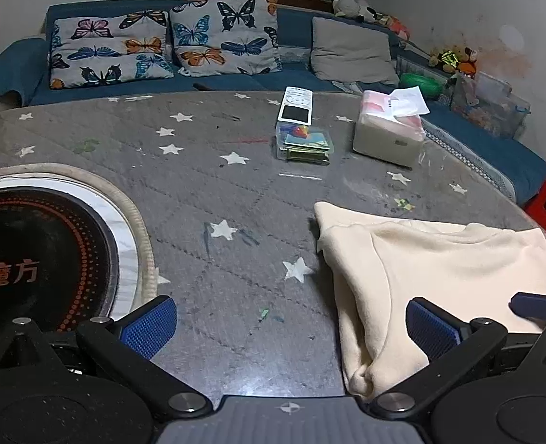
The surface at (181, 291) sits twenty-three centimetres from the camera.
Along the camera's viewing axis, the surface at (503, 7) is one hundred fifty-seven centimetres out.
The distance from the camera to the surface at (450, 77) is one hundred ninety centimetres.
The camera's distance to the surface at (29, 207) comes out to twenty-seven centimetres.
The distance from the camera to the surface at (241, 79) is one hundred seventy-two centimetres.
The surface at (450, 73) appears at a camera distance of one hundred ninety-three centimetres.
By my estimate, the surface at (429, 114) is one hundred seventy-one centimetres from the camera.
